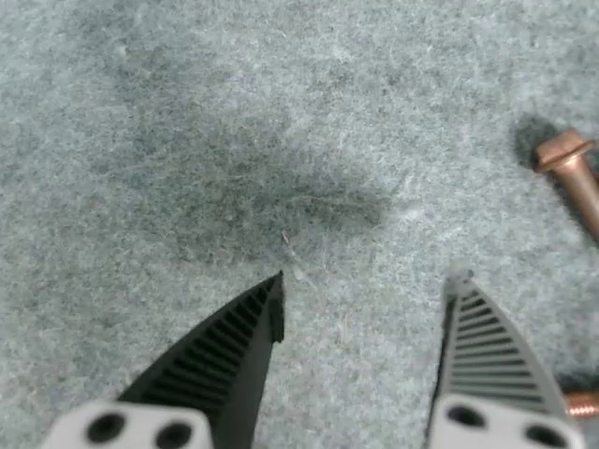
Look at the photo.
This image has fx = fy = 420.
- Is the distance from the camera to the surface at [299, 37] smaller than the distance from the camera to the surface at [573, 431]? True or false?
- False
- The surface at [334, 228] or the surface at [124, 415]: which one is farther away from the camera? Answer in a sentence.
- As for the surface at [334, 228] and the surface at [124, 415], the farther away is the surface at [334, 228].
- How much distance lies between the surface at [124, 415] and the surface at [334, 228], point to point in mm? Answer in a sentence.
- A straight line from the surface at [124, 415] to the surface at [334, 228] would be 106 mm long.
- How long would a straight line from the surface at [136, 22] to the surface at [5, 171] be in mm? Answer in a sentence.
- The distance separating the surface at [136, 22] and the surface at [5, 171] is roughly 84 mm.
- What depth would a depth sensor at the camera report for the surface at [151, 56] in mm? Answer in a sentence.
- From the lens, the surface at [151, 56] is about 179 mm away.
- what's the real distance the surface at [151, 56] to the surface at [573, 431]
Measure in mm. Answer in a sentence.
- Taking depth into account, the surface at [151, 56] and the surface at [573, 431] are 187 mm apart.
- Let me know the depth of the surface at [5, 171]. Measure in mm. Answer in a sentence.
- From the lens, the surface at [5, 171] is about 180 mm away.
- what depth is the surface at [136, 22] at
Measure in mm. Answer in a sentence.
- The camera depth at the surface at [136, 22] is 181 mm.
